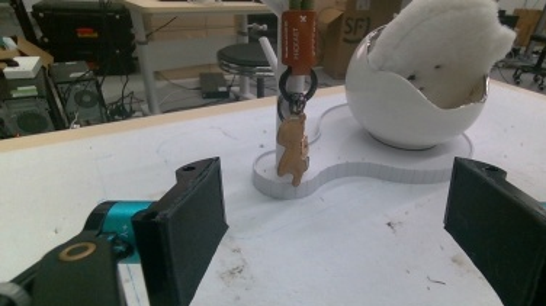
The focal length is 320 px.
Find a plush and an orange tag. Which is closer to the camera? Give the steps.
Plush: pixel (442, 44), depth ≈ 25.5 cm
Orange tag: pixel (298, 52), depth ≈ 20.8 cm
Comparison: 20.8 < 25.5
Closer: orange tag
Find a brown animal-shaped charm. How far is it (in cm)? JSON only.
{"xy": [291, 139], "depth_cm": 23.8}
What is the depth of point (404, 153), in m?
0.311
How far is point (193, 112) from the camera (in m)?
0.398
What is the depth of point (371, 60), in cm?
27.0
